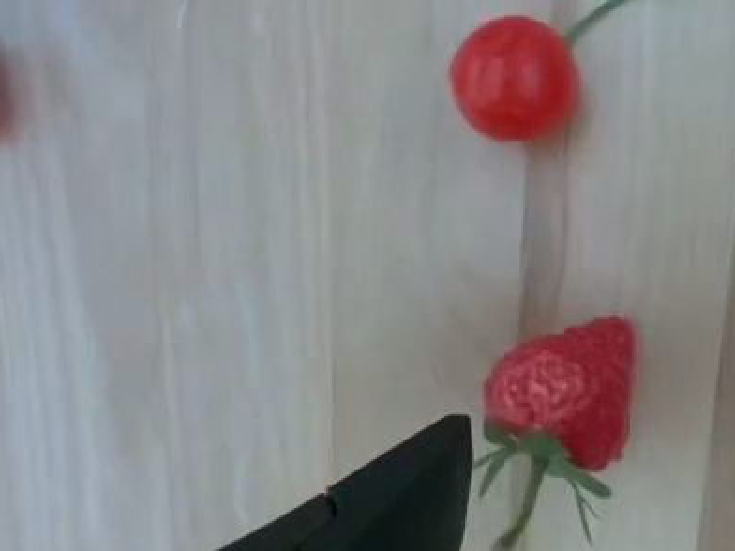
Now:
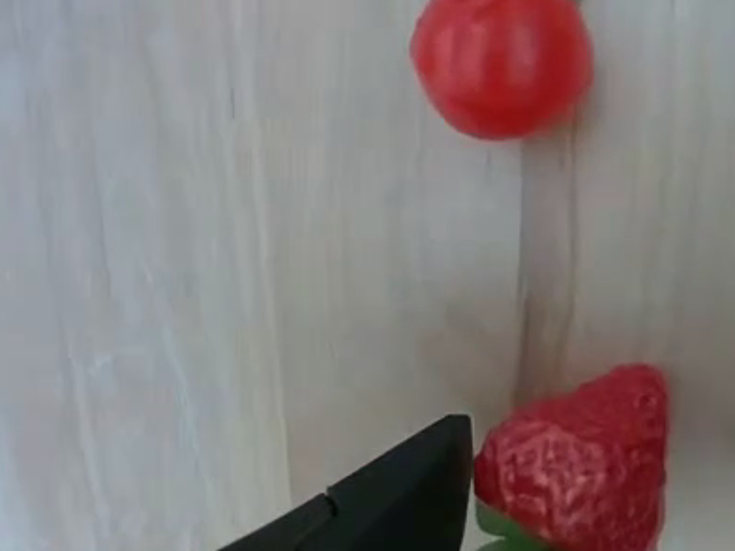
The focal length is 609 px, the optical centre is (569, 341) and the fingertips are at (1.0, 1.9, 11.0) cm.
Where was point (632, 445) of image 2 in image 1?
[604, 366]
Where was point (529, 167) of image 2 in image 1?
[532, 166]
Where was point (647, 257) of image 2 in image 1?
[620, 235]
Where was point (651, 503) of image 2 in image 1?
[617, 412]
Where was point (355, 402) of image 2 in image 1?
[388, 358]
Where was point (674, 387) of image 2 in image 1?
[639, 333]
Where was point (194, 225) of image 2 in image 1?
[270, 208]
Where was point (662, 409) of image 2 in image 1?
[630, 347]
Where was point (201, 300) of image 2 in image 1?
[271, 270]
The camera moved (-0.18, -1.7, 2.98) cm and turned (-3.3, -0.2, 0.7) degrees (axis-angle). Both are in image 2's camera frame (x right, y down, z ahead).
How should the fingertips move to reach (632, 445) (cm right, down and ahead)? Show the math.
Same point in image 1: (604, 366)
Lens distortion: small
Without the rotation = (604, 366) rotated by (3.3, 0.2, -0.7) degrees = (606, 330)
Parallax in y = 330 - 445 = -115 px
Pixels from centre = 330 - 341 = -11 px
Depth = (focal length * move down - pixels from centre * move ahead) / parallax = (609 * (-1.7) - (-11) * 2.98) / (-115) = (-1035.3 - (-32.78)) / (-115) = -1002.52 / (-115) = 8.7 cm
Right of the camera = (x - centre x) * depth / focal length = (632 - 569) * 8.7 / 609 = 0.9 cm
Down from the camera = (y - centre y) * depth / focal length = (445 - 341) * 8.7 / 609 = 1.5 cm
Offset = (right, down, depth) - fingertips = (0.9, 1.5, 8.7) - (1.0, 1.9, 11.0) = (-0.1, -0.4, -2.3) cm
Between the fingers? maybe
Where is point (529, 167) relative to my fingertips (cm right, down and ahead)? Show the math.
Same point in image 1: (532, 166)
Lens distortion: small
Without the rotation = (532, 166) rotated by (3.3, 0.2, -0.7) degrees = (531, 128)
Parallax in y = 128 - 167 = -39 px
Pixels from centre = 128 - 341 = -213 px
Depth = (focal length * move down - pixels from centre * move ahead) / parallax = (609 * (-1.7) - (-213) * 2.98) / (-39) = (-1035.3 - (-634.74)) / (-39) = -400.56 / (-39) = 10.3 cm
Right of the camera = (x - centre x) * depth / focal length = (529 - 569) * 10.3 / 609 = -0.7 cm
Down from the camera = (y - centre y) * depth / focal length = (167 - 341) * 10.3 / 609 = -2.9 cm
Offset = (right, down, depth) - fingertips = (-0.7, -2.9, 10.3) - (1.0, 1.9, 11.0) = (-1.7, -4.8, -0.7) cm
Between the fingers? no
